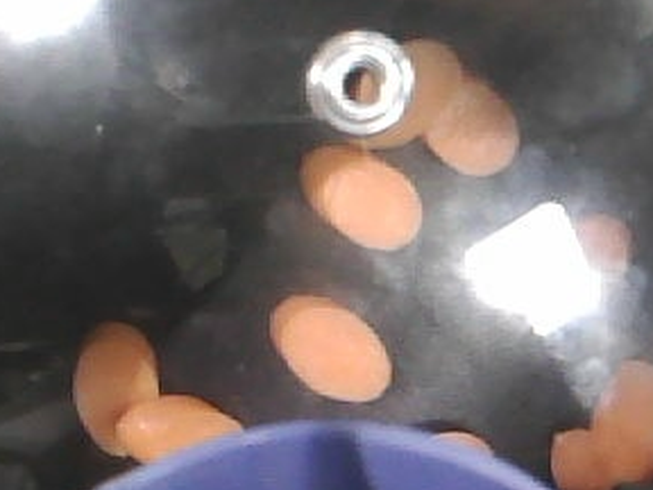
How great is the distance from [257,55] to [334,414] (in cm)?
5.6

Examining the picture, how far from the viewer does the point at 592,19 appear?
0.14 metres

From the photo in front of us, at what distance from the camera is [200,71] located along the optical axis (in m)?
0.14

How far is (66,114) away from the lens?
0.14 meters

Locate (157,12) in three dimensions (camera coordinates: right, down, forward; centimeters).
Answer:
(-2.0, -2.8, 13.4)

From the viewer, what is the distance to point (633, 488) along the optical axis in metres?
0.09

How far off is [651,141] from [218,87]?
5.5cm

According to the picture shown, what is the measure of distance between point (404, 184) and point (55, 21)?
0.161ft

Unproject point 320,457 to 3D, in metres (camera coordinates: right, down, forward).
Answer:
(0.000, 0.012, 0.062)

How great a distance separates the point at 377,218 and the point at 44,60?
1.87 inches

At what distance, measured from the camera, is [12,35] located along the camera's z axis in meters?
0.13

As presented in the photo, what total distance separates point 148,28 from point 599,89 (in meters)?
0.06

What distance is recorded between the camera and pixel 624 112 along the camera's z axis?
14.1 cm

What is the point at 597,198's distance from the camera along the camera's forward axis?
0.480 ft

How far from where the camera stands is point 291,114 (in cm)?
14.5

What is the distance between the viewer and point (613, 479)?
157mm

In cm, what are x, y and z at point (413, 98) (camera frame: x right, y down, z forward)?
(1.1, -1.9, 14.4)
